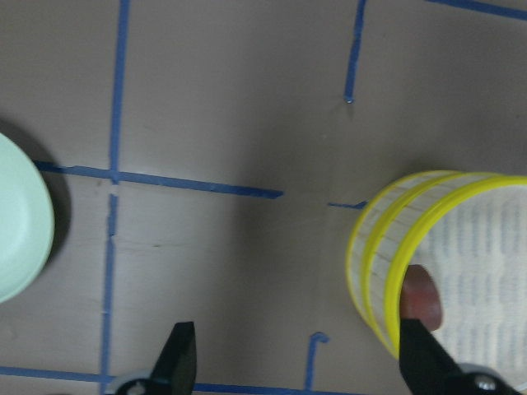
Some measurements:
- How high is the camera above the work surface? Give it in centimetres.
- 42.4 cm
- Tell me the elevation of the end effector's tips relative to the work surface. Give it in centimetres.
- 27.4 cm
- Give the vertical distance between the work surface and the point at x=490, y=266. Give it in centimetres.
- 8.6 cm
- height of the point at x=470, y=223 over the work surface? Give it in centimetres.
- 8.7 cm
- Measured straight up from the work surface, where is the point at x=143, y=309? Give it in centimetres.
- 0.0 cm
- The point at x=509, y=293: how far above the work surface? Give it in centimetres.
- 8.6 cm
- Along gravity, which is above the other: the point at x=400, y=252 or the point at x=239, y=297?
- The point at x=400, y=252
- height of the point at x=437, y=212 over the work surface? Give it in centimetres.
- 12.6 cm
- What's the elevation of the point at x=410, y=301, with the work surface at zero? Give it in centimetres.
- 12.3 cm
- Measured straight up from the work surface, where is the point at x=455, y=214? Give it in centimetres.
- 8.8 cm
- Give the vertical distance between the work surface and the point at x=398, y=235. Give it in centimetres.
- 10.5 cm
